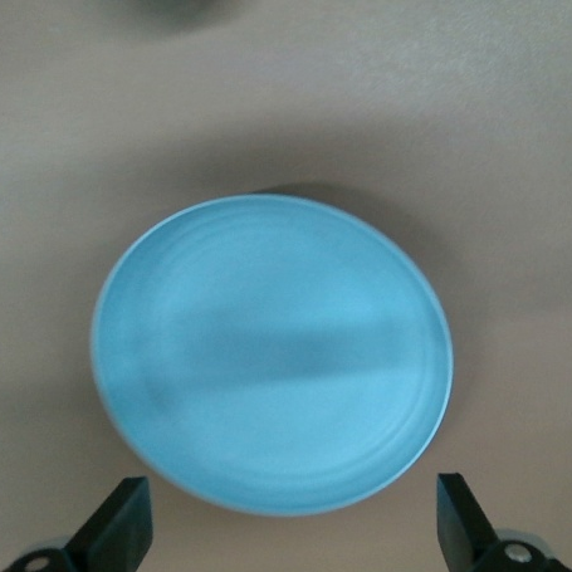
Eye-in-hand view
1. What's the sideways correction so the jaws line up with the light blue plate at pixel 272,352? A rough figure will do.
That's 2 centimeters to the left.
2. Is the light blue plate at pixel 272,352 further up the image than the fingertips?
Yes.
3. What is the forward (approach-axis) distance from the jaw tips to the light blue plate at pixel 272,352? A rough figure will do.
Around 13 centimeters forward.
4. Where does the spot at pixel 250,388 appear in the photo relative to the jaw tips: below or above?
The spot at pixel 250,388 appears above the jaw tips in the photo.
